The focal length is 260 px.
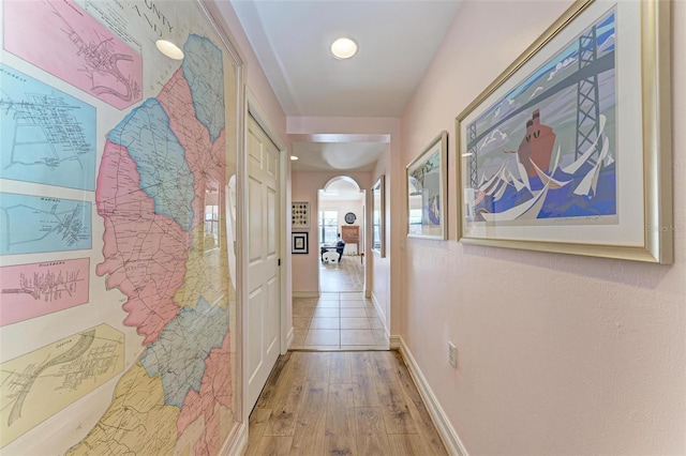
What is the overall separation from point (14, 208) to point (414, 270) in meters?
2.15

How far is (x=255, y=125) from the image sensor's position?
1818 millimetres

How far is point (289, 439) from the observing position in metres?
1.55

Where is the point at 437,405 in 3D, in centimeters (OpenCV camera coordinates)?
(59, 109, 161)

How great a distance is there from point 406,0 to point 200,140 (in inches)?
47.4

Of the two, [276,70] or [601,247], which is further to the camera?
[276,70]

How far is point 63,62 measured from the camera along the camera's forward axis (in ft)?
1.73

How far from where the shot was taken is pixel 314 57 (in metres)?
1.73

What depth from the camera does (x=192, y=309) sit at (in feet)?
3.22

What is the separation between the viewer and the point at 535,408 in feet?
2.77

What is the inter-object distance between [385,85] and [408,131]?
1.57 feet

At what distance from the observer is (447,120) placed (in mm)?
1512

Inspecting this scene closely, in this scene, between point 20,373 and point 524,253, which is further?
point 524,253

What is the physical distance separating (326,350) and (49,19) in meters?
2.73

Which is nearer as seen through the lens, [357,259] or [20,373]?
[20,373]

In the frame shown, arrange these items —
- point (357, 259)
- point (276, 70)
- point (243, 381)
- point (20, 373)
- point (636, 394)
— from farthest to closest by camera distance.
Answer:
point (357, 259)
point (276, 70)
point (243, 381)
point (636, 394)
point (20, 373)

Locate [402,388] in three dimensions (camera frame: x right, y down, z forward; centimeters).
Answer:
(46, 124, 202)

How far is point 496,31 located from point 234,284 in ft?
5.32

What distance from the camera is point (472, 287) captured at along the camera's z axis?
1.24m

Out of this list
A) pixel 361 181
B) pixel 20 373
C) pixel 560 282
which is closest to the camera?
pixel 20 373

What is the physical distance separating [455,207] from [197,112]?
1277mm

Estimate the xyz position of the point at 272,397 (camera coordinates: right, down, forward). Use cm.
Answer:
(-52, 125, 191)

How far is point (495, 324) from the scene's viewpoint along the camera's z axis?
1050mm
